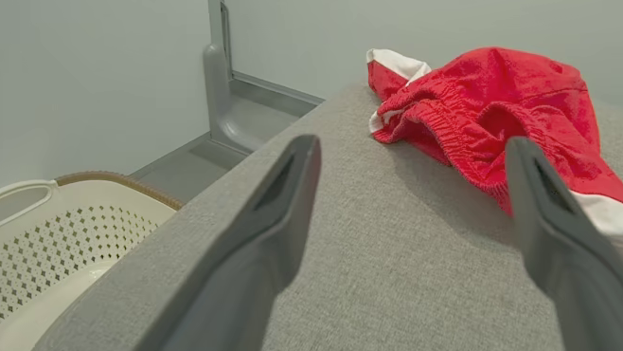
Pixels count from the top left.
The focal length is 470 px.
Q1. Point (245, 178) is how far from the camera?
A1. Its depth is about 37.4 cm.

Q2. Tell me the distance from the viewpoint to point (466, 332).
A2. That's 24.1 cm.

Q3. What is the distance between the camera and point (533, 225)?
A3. I'd say 8.1 cm.

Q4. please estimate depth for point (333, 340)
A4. It's 24.6 cm away.

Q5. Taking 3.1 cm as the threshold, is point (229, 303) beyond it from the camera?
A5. Yes

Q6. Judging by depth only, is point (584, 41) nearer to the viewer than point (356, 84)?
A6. No

